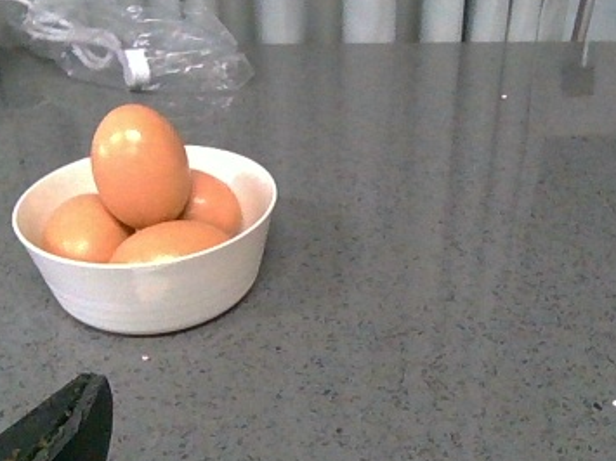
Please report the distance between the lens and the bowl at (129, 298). about 28.8 cm
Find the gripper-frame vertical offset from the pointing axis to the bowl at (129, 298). 9.5 cm down
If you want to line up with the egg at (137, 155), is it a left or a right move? left
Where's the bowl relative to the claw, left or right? left
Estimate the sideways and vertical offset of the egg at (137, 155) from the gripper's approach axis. 9.0 cm left; 4.8 cm down
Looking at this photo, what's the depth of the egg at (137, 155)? about 30.1 cm
